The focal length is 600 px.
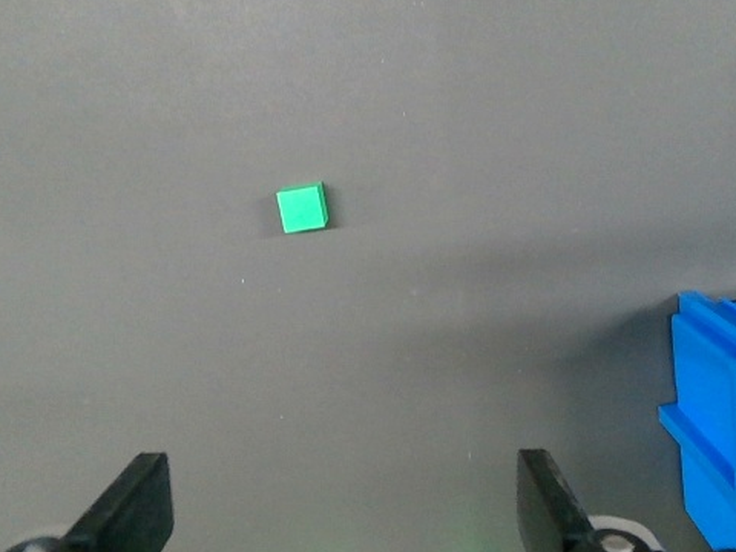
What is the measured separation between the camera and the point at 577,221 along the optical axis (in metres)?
0.533

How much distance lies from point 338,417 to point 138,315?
219 millimetres

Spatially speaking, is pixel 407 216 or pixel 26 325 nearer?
pixel 407 216

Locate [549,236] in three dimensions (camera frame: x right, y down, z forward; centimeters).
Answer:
(16.6, -3.6, 53.8)

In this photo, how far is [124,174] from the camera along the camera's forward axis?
53.6 cm

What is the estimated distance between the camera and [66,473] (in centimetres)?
63.2

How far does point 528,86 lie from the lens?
1.641 ft

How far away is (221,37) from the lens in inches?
19.62

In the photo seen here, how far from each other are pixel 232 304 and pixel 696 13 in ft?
1.570

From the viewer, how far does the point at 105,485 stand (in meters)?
0.634

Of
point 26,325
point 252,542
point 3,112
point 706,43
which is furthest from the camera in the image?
point 252,542

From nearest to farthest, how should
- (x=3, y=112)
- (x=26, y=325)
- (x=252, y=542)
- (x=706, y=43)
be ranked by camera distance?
(x=706, y=43) < (x=3, y=112) < (x=26, y=325) < (x=252, y=542)

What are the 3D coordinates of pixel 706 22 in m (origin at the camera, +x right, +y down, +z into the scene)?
(0.281, -0.211, 0.479)

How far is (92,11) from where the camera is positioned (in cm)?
49.6

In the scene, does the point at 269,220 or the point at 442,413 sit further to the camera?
the point at 442,413

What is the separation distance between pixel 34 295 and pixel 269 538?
1.142ft

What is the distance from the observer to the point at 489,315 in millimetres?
562

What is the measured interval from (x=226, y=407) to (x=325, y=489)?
13.7 cm

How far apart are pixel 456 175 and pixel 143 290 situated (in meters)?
0.312

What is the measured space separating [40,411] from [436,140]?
0.478 m

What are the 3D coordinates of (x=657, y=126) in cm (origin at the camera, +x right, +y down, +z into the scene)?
(25.1, -13.0, 50.5)

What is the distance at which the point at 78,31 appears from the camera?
0.501 meters

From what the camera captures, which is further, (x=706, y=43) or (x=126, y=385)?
(x=126, y=385)
